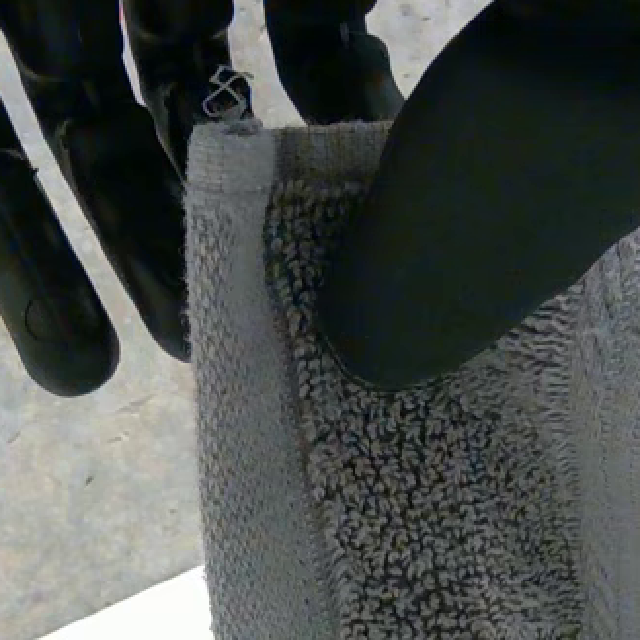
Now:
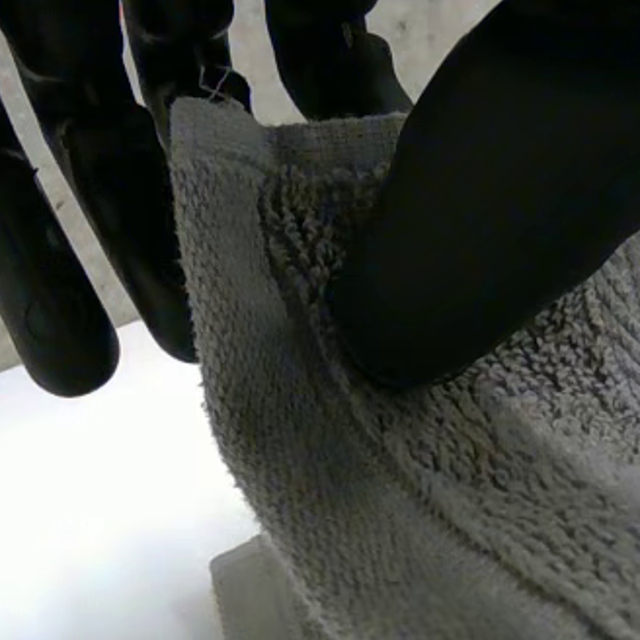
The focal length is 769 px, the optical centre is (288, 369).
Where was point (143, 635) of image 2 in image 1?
out of view
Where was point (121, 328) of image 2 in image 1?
[146, 592]
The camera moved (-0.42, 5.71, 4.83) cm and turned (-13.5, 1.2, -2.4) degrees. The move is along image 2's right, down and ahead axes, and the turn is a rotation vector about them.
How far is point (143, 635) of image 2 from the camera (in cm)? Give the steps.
Match in image 1: out of view, so can't triangulate
Estimated depth: about 21.9 cm
